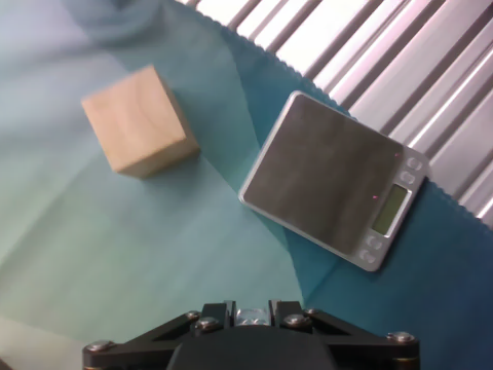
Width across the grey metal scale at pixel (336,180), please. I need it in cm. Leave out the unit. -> 12.6
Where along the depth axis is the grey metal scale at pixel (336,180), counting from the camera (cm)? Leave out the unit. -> 37.4
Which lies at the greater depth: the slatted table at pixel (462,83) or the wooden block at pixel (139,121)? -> slatted table
